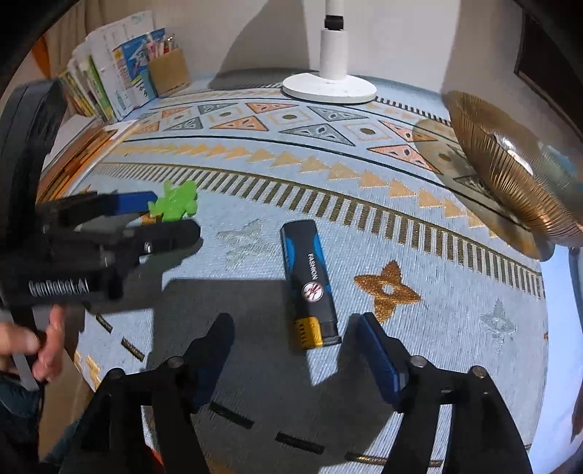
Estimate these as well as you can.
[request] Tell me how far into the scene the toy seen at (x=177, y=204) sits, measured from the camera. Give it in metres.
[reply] 0.162 m.
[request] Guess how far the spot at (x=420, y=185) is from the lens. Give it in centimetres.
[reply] 17.7 cm.
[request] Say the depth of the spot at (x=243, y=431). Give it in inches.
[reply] 3.6 in.
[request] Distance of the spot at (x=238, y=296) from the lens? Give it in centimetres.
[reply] 13.3 cm.
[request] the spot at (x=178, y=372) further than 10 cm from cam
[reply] No.
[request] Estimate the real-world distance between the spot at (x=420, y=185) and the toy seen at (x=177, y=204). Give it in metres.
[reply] 0.213 m.
